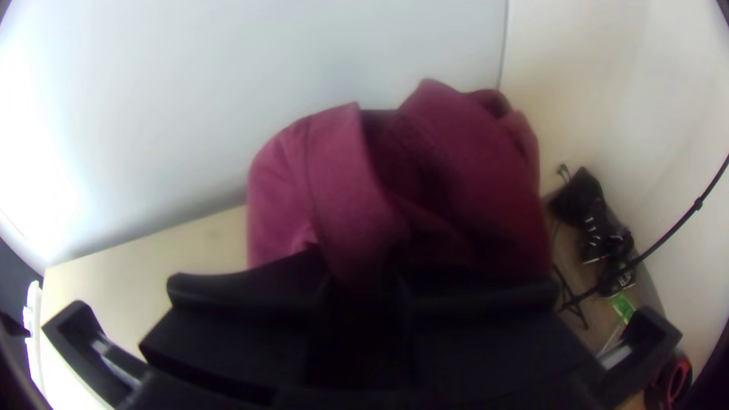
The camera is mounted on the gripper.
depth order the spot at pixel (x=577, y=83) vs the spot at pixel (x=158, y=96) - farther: spot at pixel (x=577, y=83)
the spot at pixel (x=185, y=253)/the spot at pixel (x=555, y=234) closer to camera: spot at pixel (x=185, y=253)
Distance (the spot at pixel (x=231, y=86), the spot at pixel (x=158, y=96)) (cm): 13.4
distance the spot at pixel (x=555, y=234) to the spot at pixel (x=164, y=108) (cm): 168.0
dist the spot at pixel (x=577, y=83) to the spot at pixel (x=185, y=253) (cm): 107.0
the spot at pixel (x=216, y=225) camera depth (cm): 36.2
